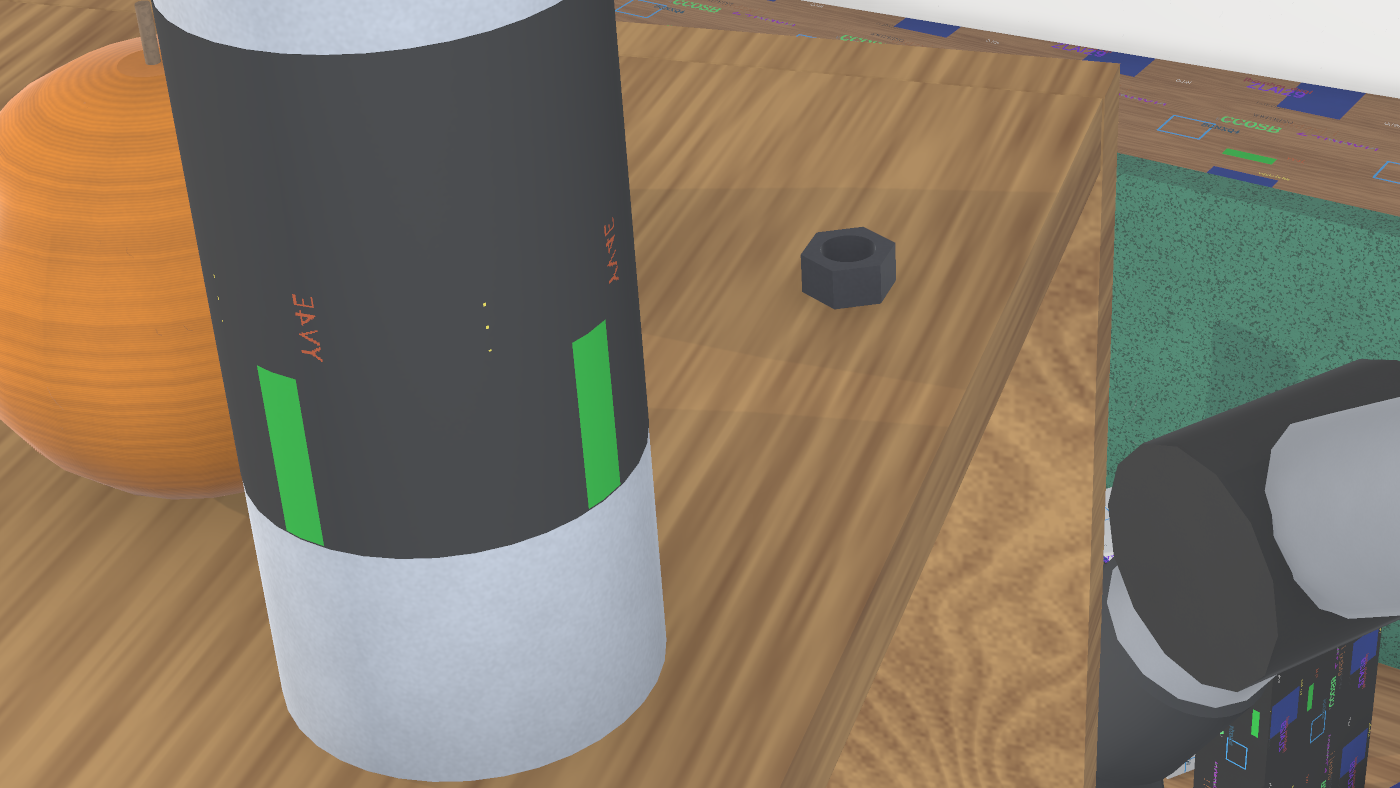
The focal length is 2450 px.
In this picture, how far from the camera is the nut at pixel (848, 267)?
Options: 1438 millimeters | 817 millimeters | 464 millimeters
464 millimeters
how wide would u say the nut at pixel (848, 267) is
18 millimeters
